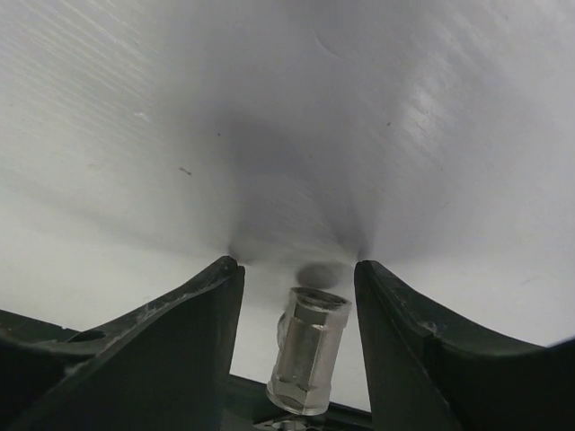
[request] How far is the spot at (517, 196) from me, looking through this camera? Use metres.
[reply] 0.121 metres
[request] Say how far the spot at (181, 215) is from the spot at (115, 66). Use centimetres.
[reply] 5.5 centimetres
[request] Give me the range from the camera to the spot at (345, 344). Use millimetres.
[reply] 215 millimetres
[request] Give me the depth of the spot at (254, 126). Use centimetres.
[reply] 10.4 centimetres
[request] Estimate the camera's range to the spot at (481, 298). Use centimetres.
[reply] 17.2 centimetres
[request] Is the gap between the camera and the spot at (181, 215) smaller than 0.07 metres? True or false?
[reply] False
